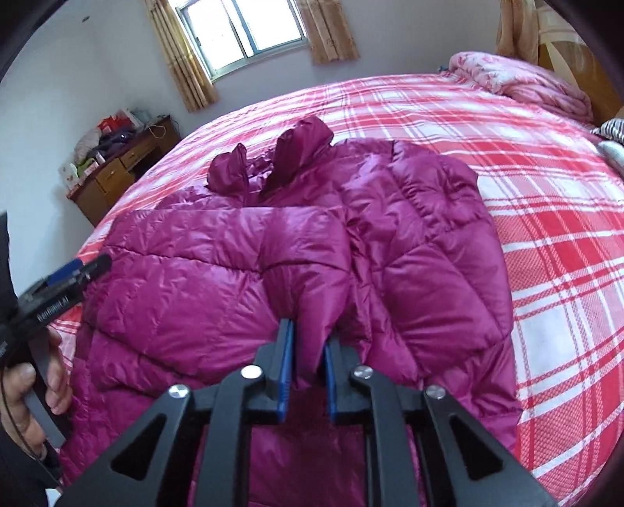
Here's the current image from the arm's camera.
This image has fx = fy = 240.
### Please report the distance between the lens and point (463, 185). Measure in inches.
5.8 inches

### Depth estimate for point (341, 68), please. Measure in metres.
1.401 metres

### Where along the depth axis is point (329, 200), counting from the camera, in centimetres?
18.4 centimetres

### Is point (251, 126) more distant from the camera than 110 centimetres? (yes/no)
No

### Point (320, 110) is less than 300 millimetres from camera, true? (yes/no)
No

